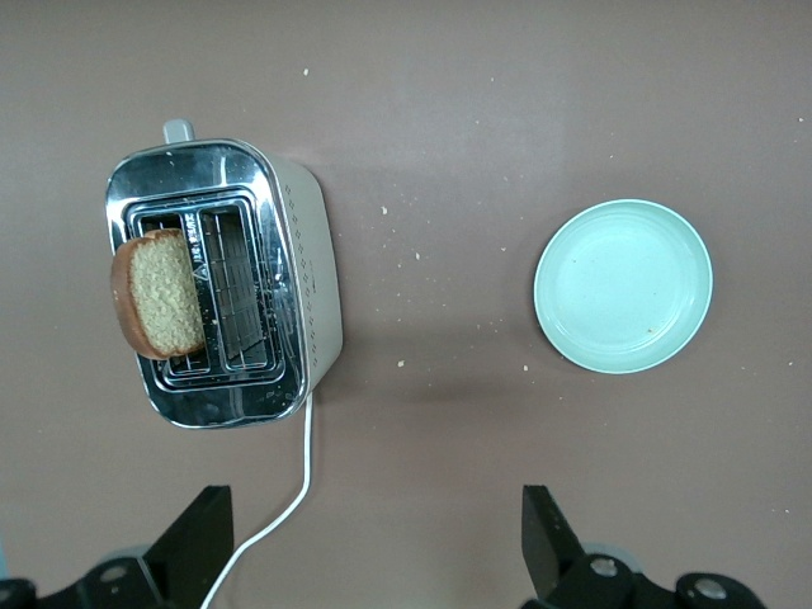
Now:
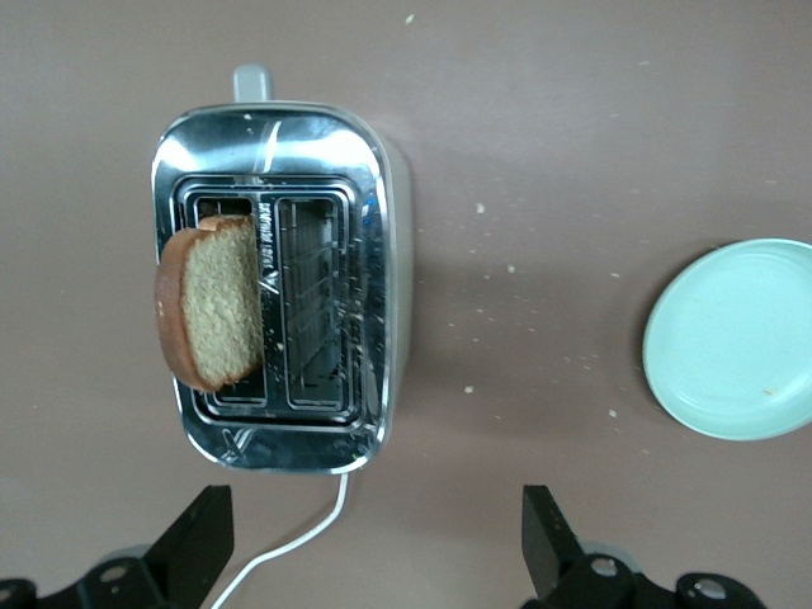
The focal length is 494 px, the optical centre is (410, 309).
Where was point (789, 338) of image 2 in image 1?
[656, 281]
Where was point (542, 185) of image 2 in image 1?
[431, 185]
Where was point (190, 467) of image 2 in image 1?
[177, 467]
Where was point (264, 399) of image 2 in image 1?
[208, 367]
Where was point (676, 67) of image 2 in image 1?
[518, 79]
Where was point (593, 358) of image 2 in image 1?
[499, 322]
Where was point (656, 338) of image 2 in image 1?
[546, 296]
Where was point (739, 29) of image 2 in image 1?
[559, 45]
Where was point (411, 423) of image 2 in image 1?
[358, 400]
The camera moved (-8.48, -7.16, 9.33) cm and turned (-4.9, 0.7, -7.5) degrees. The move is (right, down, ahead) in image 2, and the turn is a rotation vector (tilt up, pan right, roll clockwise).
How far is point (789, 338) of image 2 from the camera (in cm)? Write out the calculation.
Same point in image 1: (656, 281)
Lens distortion: small
Corrected for the turn = (656, 281) rotated by (4.9, -0.7, 7.5) degrees = (654, 271)
Disparity in x = 654 - 789 = -135 px
Pixels from centre = 654 - 410 = 244 px
Depth = (focal length * move right - pixels from centre * move ahead) / disparity = (494 * (-8.48) - 244 * 9.33) / (-135) = (-4189.12 - 2276.52) / (-135) = -6465.64 / (-135) = 47.9 cm
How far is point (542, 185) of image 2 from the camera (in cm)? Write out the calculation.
Same point in image 1: (431, 185)
Lens distortion: small
Corrected for the turn = (431, 185) rotated by (4.9, -0.7, 7.5) degrees = (445, 143)
Disparity in x = 445 - 542 = -97 px
Pixels from centre = 445 - 410 = 35 px
Depth = (focal length * move right - pixels from centre * move ahead) / disparity = (494 * (-8.48) - 35 * 9.33) / (-97) = (-4189.12 - 326.55) / (-97) = -4515.67 / (-97) = 46.6 cm
